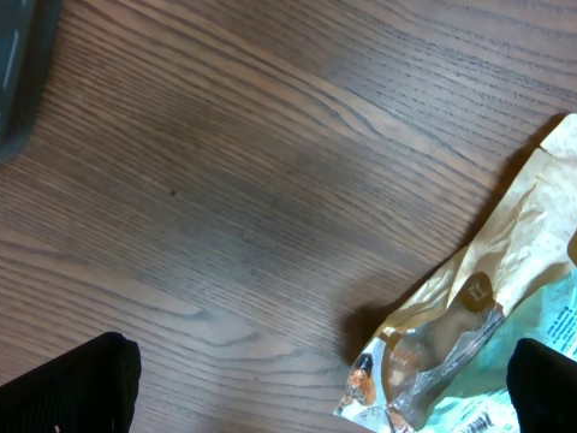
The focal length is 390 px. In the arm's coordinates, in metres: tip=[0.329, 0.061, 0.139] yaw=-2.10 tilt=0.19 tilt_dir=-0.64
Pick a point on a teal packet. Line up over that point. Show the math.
Teal packet: at (563, 318)
Where the gripper would land: (313, 210)
Gap right in the image ≈ 0.127 m
Gap up in the image ≈ -0.044 m
Image right, in the arm's axes = (cos(yaw), sin(yaw)) = (cos(-2.10), sin(-2.10)) = (-0.505, -0.863)
Image up, in the arm's axes = (-sin(yaw), cos(yaw)) = (0.863, -0.505)
Move = gap right · image right + gap up · image up = 0.127 · (-0.505, -0.863) + (-0.044) · (0.863, -0.505) = (-0.102, -0.087) m
Goal = tip + move = (0.329, 0.061) + (-0.102, -0.087) = (0.227, -0.026) m
Distance to move = √((-0.102)² + (-0.087)²) = 0.134 m
Lined up already (within 0.02 m)? 0.134 ≥ 0.02, so no
